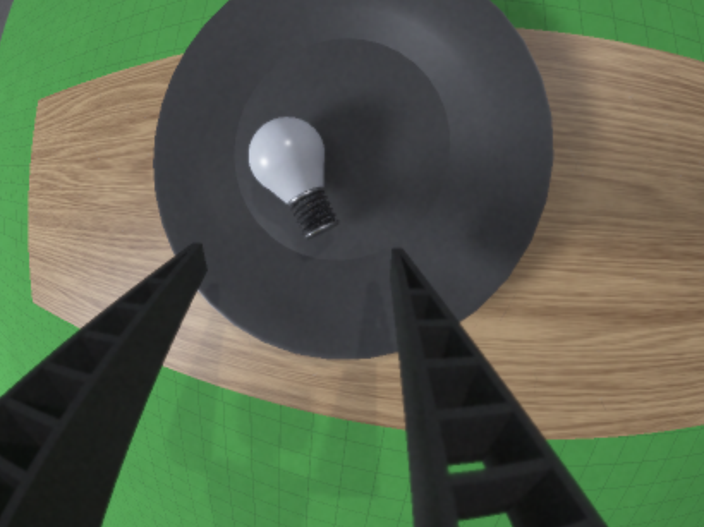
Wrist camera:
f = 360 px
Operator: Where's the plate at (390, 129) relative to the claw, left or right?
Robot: right
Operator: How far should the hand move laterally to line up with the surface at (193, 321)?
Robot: left 0.075 m
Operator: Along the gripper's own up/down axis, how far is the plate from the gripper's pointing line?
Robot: up 0.036 m
